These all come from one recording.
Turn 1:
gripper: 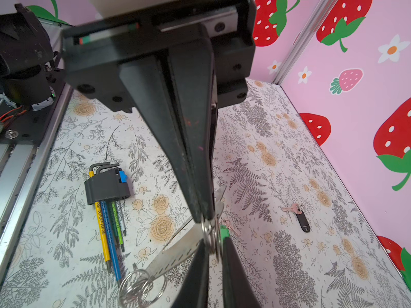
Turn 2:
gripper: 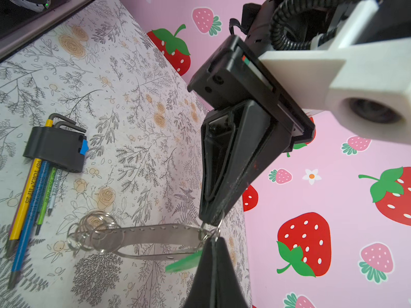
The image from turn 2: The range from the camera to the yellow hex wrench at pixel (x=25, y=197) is 20.0 cm.
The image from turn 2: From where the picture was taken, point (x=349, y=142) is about 62.6 cm away.
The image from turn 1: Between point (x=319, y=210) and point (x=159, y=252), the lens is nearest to point (x=159, y=252).
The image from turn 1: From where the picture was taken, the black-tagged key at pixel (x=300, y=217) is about 38.7 cm away.
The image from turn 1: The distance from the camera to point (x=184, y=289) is 6.3 cm.
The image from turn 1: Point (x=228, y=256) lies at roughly 7.8 cm from the camera.
